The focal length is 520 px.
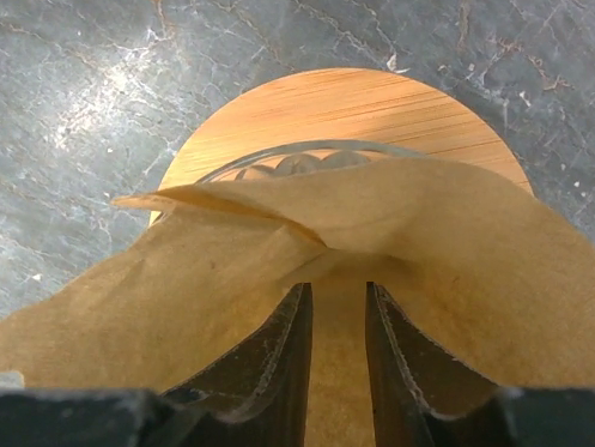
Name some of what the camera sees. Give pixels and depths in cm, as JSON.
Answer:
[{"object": "wood collar", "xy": [342, 108], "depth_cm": 14.1}, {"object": "coffee filter", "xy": [461, 258], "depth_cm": 14.4}]

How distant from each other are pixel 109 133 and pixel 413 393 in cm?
27.0

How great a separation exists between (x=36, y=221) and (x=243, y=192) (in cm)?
22.4

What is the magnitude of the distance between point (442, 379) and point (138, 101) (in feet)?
0.847

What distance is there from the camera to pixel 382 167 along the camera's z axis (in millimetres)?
143

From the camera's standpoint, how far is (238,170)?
0.148m

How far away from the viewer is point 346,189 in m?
0.145

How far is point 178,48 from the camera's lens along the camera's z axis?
284mm

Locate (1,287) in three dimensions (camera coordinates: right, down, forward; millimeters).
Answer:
(-184, 40, 338)

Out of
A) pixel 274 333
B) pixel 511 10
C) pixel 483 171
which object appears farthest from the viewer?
pixel 511 10

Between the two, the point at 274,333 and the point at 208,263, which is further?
the point at 208,263

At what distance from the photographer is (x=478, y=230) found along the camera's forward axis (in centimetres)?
14.3

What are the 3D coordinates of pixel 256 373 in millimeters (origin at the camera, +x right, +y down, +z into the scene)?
(-7, 25, 85)

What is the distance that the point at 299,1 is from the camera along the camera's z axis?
0.883ft

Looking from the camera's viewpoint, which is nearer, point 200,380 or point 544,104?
point 200,380

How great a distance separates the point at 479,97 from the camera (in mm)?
272

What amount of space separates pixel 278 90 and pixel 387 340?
0.246 ft

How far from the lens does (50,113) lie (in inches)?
11.89
